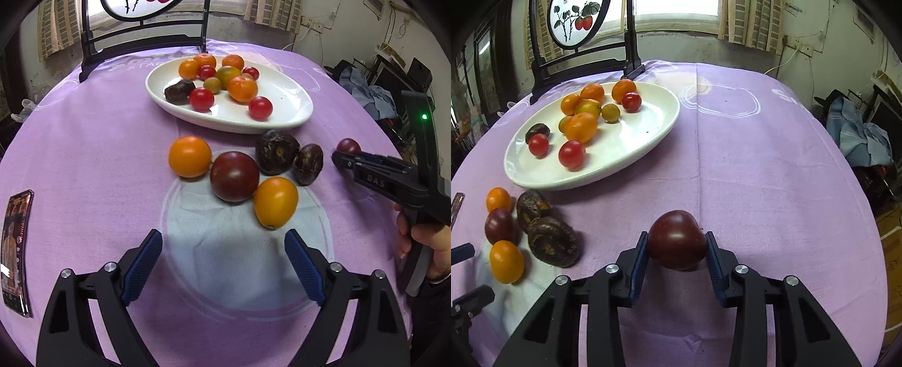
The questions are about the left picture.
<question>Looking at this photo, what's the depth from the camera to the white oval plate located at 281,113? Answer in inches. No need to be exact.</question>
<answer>It's roughly 9in from the lens.</answer>
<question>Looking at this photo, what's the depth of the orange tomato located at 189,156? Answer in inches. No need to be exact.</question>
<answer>Looks like 5in.</answer>
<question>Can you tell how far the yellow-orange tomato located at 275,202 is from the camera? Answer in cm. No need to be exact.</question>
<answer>It's about 12cm away.</answer>
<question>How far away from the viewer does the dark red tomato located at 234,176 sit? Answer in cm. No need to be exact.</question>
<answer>The depth is 13cm.</answer>
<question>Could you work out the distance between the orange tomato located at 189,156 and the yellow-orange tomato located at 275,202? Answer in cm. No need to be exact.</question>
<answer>roughly 8cm</answer>
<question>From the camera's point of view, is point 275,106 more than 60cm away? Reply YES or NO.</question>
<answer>NO.</answer>
